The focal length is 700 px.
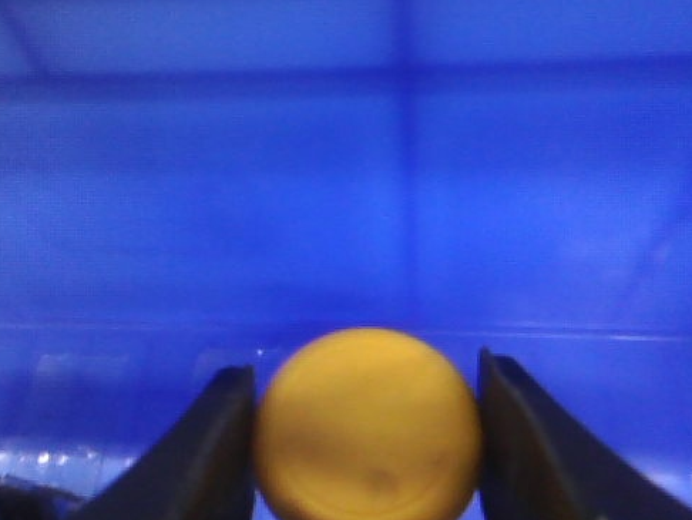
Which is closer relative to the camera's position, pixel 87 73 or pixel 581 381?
pixel 87 73

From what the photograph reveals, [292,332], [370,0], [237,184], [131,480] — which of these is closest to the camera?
[131,480]

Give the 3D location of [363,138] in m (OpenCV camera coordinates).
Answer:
(0.004, -0.027, 0.156)

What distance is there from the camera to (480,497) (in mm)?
113

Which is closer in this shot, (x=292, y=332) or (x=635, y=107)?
(x=635, y=107)

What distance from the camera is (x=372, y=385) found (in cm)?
11.2

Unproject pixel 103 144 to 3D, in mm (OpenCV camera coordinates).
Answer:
(-56, -27, 163)

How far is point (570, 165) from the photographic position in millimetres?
160

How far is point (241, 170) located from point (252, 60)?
3.7 centimetres

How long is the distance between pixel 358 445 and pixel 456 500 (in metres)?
0.016

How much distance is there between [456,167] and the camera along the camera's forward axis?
16.3 cm

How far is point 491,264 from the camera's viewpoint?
0.202 meters

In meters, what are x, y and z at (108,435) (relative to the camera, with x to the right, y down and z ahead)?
(-0.078, 0.057, 0.236)

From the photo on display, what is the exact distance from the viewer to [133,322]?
0.251 meters

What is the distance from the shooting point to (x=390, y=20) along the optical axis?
0.416 feet

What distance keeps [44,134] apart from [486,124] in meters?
0.100

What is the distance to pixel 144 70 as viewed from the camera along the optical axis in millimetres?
141

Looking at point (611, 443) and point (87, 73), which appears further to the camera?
point (611, 443)

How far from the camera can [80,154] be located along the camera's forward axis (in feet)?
0.549

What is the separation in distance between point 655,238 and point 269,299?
11.7 centimetres

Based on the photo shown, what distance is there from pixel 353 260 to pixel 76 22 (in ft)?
0.328

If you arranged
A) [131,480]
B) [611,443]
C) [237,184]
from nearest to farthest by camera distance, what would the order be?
[131,480] → [237,184] → [611,443]

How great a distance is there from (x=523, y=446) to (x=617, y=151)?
0.090 m
